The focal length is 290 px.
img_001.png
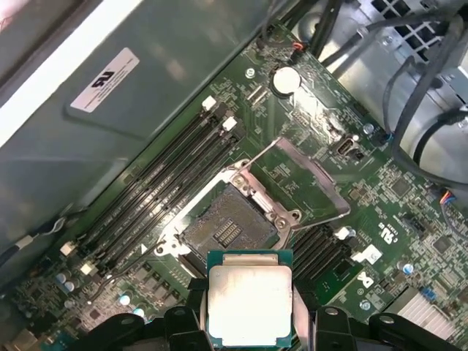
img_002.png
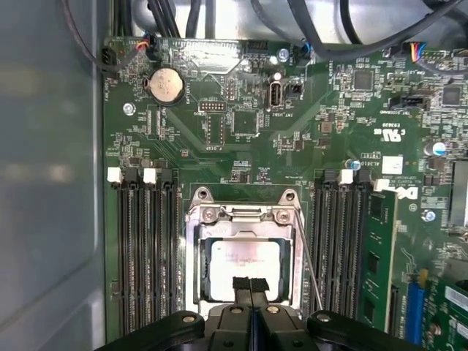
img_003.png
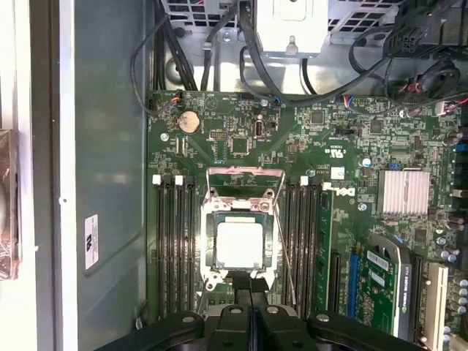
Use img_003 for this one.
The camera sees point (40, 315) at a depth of 13.5 centimetres.
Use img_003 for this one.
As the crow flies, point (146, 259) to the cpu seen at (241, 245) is 9.8 centimetres.
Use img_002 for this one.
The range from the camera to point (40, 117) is 12.5 centimetres.
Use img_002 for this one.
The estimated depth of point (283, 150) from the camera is 18.7 centimetres.
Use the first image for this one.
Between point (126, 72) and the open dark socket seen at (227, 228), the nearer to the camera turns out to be point (126, 72).
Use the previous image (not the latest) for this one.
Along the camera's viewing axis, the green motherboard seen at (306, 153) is 18.7 centimetres out.
